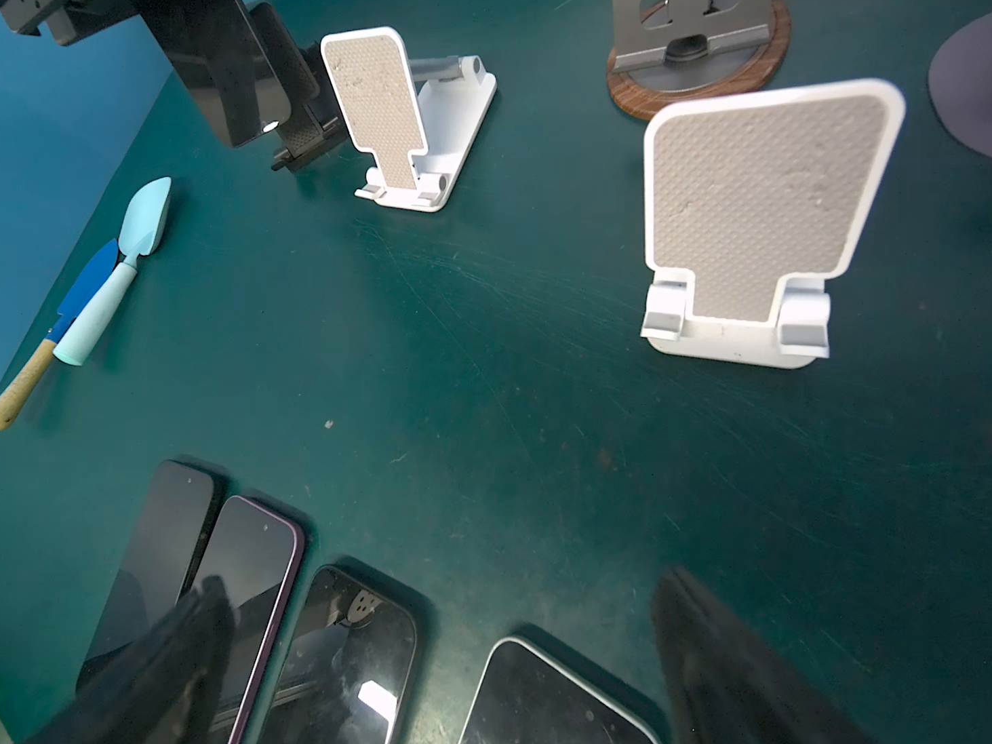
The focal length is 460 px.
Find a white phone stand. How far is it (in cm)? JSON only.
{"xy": [418, 130], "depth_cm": 28.4}
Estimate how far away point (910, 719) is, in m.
0.144
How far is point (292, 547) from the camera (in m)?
0.263
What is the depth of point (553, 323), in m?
0.248
